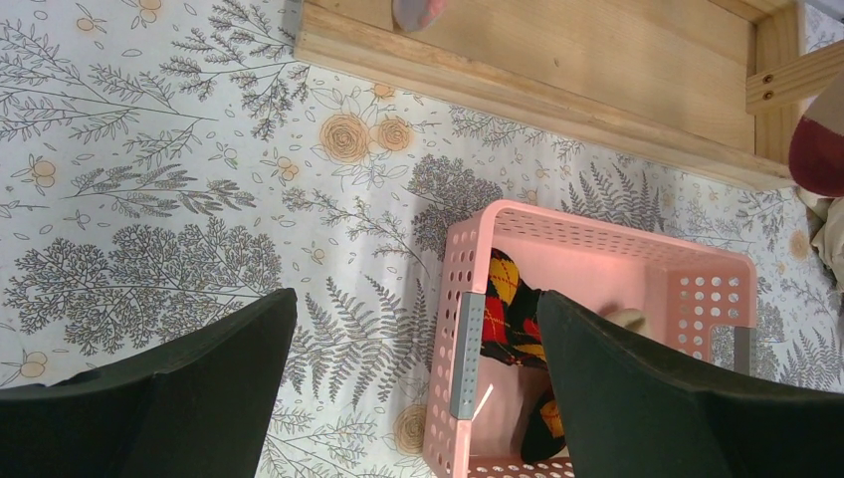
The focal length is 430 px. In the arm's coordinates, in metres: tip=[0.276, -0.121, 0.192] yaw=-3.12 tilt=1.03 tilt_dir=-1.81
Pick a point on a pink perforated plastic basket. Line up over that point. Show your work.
Pink perforated plastic basket: at (619, 268)
Going straight down, the gripper lands at: (324, 291)
Gap right in the picture ~ 0.294 m
Gap up in the picture ~ 0.024 m
Picture right, in the arm's axes = (cos(yaw), sin(yaw)) = (cos(-3.12), sin(-3.12)) = (-1.000, -0.022)
Picture up, in the arm's axes = (-sin(yaw), cos(yaw)) = (0.022, -1.000)
Move = gap right * picture right + gap up * picture up = 0.294 * (-1.000, -0.022) + 0.024 * (0.022, -1.000) = (-0.293, -0.030) m
Target = tip + move = (0.276, -0.121) + (-0.293, -0.030) = (-0.017, -0.151) m
Distance to move = sqrt((-0.293)**2 + (-0.030)**2) = 0.295 m
Lined up to begin with (within 0.02 m)? 0.295 >= 0.02, so no
